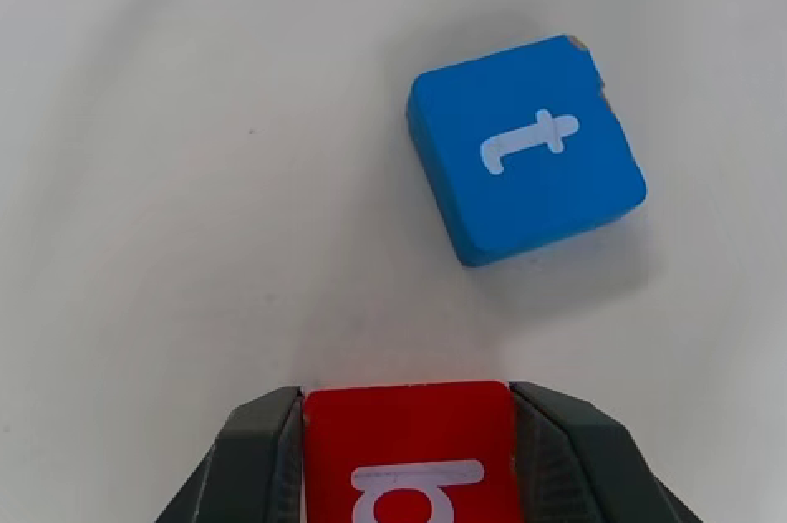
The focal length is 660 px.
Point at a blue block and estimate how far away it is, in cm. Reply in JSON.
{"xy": [514, 128], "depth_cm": 10.3}
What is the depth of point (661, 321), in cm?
11.2
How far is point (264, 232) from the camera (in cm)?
11.2
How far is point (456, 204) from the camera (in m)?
0.102
